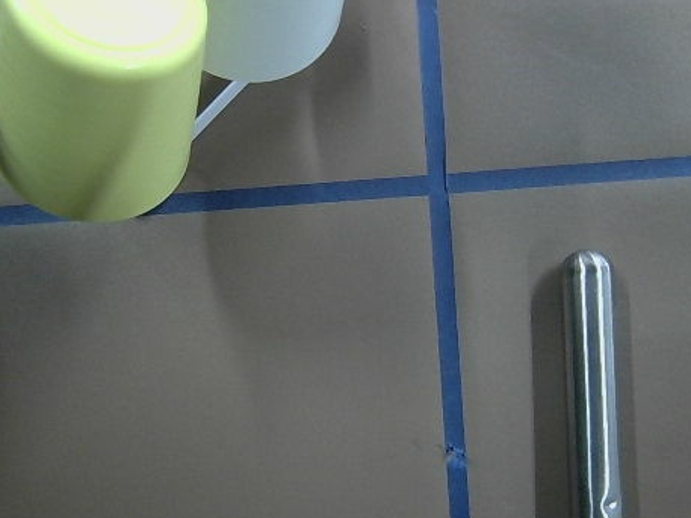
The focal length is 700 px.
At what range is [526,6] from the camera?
35.1 cm

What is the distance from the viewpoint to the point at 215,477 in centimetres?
34.3

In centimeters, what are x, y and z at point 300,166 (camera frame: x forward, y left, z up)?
(34.9, 2.2, 4.5)

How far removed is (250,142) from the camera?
0.350 meters

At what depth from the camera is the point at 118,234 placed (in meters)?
0.349

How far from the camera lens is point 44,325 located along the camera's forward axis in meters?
0.347

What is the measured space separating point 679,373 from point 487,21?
0.196 m

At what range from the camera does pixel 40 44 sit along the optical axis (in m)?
0.192

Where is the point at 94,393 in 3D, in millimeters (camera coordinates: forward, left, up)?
(346, 125, -67)

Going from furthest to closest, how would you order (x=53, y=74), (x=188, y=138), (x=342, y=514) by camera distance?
1. (x=342, y=514)
2. (x=188, y=138)
3. (x=53, y=74)

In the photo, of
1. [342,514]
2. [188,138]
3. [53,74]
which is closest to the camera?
[53,74]

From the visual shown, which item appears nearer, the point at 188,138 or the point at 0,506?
the point at 188,138

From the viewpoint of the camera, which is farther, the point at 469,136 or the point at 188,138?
the point at 469,136

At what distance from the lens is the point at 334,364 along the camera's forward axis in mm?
345

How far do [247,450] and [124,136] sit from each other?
0.183 metres

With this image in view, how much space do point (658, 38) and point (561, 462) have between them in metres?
0.212

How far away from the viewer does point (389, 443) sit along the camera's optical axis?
34.3 centimetres

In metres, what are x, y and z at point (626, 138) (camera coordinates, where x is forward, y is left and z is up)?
(0.348, -0.136, 0.058)

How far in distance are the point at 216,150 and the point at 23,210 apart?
10.1 centimetres

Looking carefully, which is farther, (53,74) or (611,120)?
(611,120)

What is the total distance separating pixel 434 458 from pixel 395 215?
4.79 inches

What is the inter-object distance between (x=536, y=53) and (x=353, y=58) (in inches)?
3.49

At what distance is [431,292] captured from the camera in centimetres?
34.6
